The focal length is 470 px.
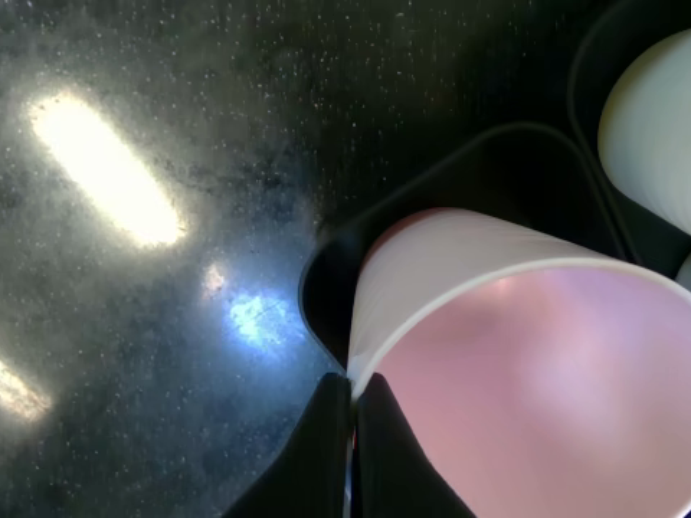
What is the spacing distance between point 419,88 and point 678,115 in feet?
0.244

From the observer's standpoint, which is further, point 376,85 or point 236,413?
point 236,413

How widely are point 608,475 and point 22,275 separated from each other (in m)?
0.188

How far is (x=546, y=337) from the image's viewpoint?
14.5 cm

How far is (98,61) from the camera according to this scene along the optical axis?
14.2 cm

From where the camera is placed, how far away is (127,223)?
0.521ft

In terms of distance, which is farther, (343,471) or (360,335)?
(360,335)

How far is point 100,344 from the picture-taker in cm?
17.0

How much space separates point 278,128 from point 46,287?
0.327 ft

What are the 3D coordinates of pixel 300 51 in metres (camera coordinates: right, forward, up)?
(-0.015, 0.150, 0.067)

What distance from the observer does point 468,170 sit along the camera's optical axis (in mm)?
171

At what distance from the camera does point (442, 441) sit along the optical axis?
0.428ft

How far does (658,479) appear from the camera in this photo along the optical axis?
106mm

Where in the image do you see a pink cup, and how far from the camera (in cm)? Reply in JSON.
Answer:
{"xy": [546, 377], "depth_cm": 13.9}

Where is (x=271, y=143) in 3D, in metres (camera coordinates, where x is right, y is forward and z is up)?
(-0.025, 0.158, 0.039)

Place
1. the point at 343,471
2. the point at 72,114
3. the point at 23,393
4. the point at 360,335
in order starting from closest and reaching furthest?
the point at 343,471
the point at 360,335
the point at 72,114
the point at 23,393

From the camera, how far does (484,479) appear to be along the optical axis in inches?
4.81

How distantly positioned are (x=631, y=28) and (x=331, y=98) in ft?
0.338
